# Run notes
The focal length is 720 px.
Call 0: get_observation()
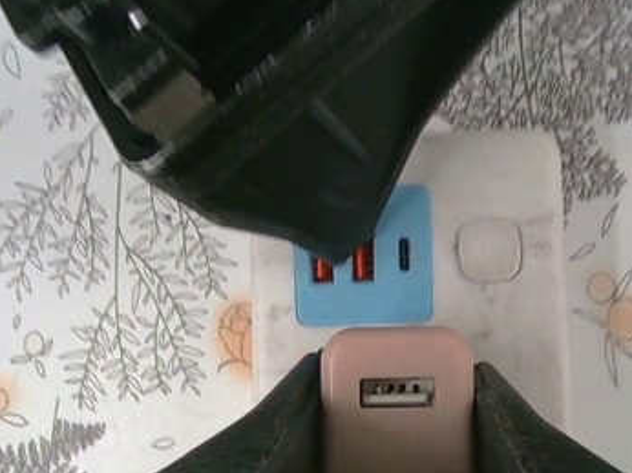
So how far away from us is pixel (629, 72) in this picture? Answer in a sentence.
The z-distance from the camera to pixel (629, 72) is 20.1 centimetres.

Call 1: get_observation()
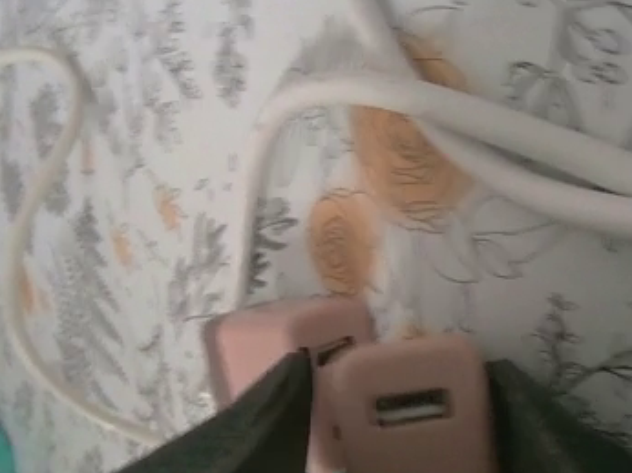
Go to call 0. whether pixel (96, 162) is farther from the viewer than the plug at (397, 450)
yes

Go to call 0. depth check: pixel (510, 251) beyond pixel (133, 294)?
no

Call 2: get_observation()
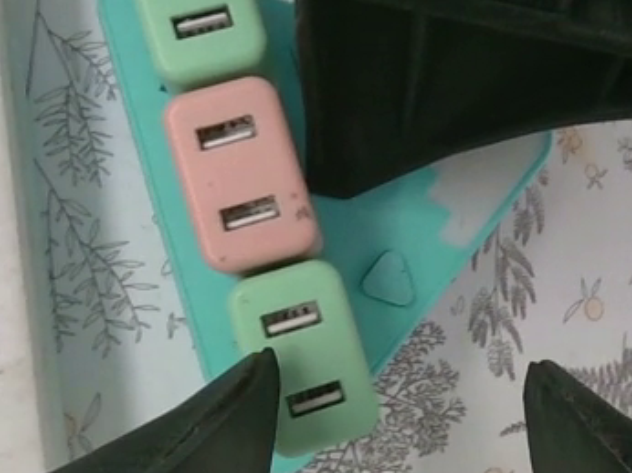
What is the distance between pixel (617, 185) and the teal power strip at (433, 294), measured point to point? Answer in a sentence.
Going straight from pixel (617, 185) to the teal power strip at (433, 294) covers 11.2 centimetres.

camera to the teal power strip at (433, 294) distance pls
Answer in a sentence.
Along the camera's viewing axis, the teal power strip at (433, 294) is 20.1 centimetres out.

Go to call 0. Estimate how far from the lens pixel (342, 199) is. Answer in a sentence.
The photo places pixel (342, 199) at a depth of 14.9 centimetres.

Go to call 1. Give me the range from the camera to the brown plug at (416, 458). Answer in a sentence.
The brown plug at (416, 458) is at a depth of 12.1 centimetres.

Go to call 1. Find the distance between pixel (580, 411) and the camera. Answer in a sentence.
The depth of pixel (580, 411) is 13.0 centimetres.

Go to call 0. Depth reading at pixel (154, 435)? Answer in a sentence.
The camera sees pixel (154, 435) at a depth of 21.1 centimetres.

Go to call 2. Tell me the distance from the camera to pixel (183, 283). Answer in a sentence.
The camera's distance to pixel (183, 283) comes out to 19.9 centimetres.

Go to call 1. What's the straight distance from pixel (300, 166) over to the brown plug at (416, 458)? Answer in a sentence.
The straight-line distance between pixel (300, 166) and the brown plug at (416, 458) is 9.4 centimetres.

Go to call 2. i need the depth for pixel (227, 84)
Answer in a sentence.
In camera coordinates, pixel (227, 84) has a depth of 15.9 centimetres.

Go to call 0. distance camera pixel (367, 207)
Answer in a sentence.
In camera coordinates, pixel (367, 207) has a depth of 15.6 centimetres.

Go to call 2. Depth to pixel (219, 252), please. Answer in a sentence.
Seen from the camera, pixel (219, 252) lies at a depth of 15.7 centimetres.

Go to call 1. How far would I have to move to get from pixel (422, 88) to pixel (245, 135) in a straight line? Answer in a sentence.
Measured point to point, pixel (422, 88) and pixel (245, 135) are 8.7 centimetres apart.

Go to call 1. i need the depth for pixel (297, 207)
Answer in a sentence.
The distance between the lens and pixel (297, 207) is 19.8 centimetres.

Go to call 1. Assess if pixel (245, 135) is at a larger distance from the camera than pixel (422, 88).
yes

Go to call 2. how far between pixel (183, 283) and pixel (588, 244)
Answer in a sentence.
The distance from pixel (183, 283) to pixel (588, 244) is 15.2 centimetres.

